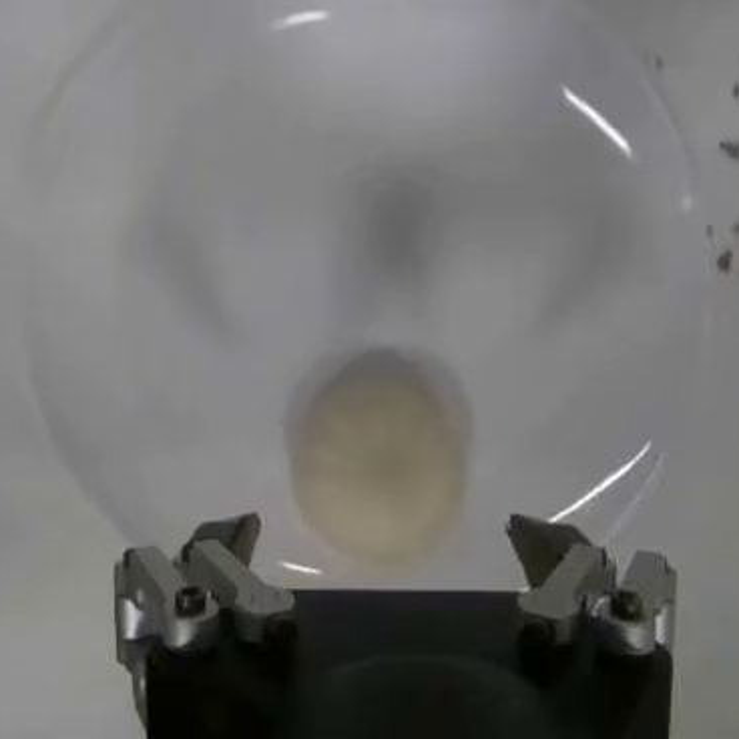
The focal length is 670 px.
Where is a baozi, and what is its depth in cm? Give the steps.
Position in the image: (378, 452)
Edge pixels: (317, 531), (446, 388)
Apparent size = √((446 − 317)² + (531 − 388)²) = 193 px
Physical size ≈ 9.4 cm
Distance from the camera = focal length × physical size / apparent size = 670 × 9.4 / 193 = 32.6 cm
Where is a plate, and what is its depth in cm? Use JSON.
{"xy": [167, 262], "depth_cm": 30.7}
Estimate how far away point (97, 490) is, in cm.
30.8
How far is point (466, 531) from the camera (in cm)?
33.0
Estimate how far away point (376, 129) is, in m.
0.311
